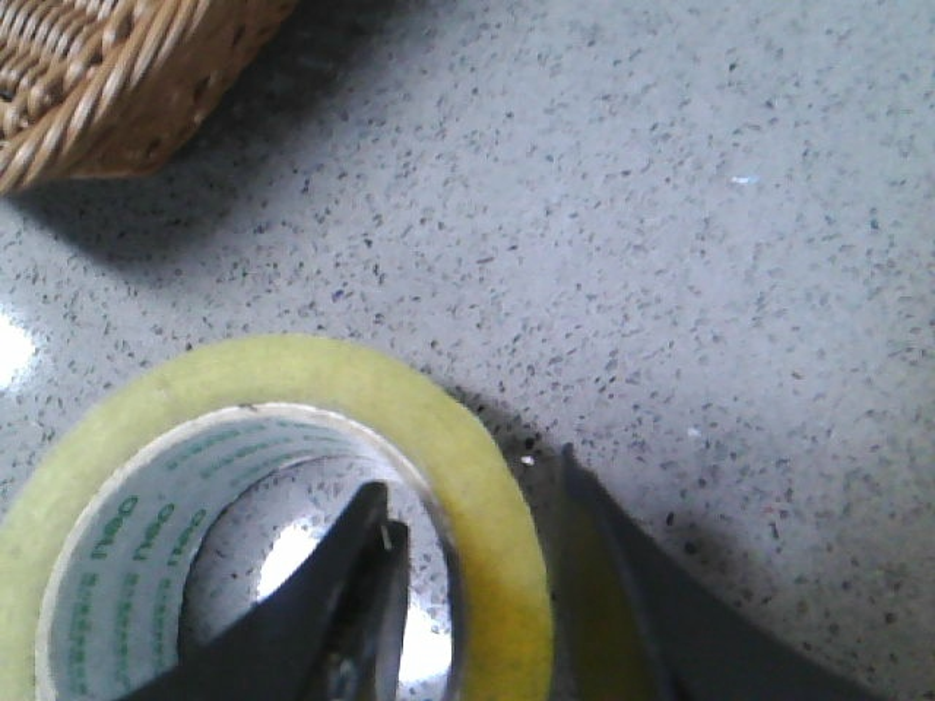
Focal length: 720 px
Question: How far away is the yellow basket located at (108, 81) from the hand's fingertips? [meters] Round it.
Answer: 0.12 m away.

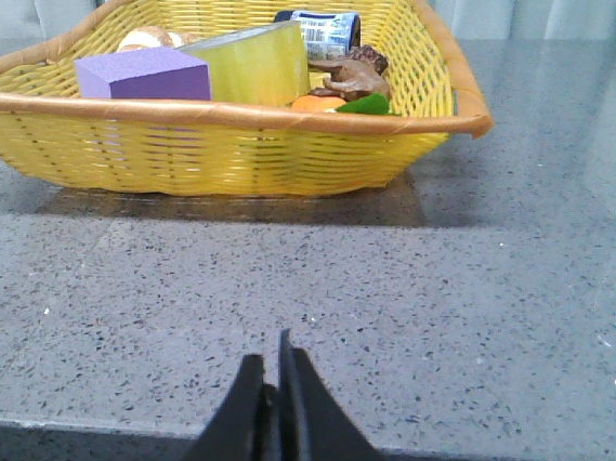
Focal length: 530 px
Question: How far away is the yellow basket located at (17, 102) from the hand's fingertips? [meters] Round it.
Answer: 0.22 m away.

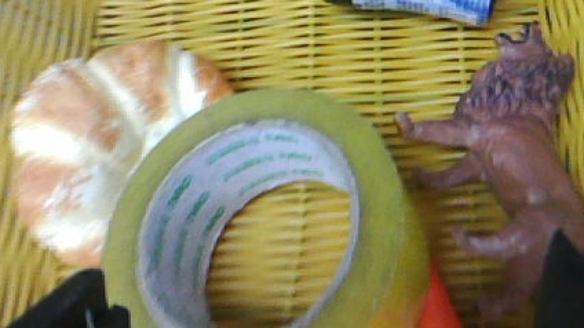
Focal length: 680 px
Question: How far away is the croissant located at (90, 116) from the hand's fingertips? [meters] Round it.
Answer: 0.18 m away.

